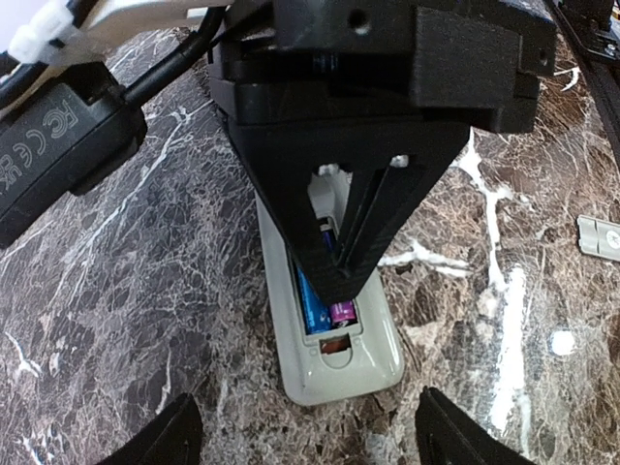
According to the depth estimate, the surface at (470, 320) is 133 mm from the camera.
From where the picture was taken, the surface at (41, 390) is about 158 mm away.
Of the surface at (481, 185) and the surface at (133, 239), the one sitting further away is the surface at (133, 239).
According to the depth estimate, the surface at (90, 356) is 164 mm from the camera.
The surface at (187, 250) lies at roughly 186 mm from the camera.
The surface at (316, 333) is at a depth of 127 mm.
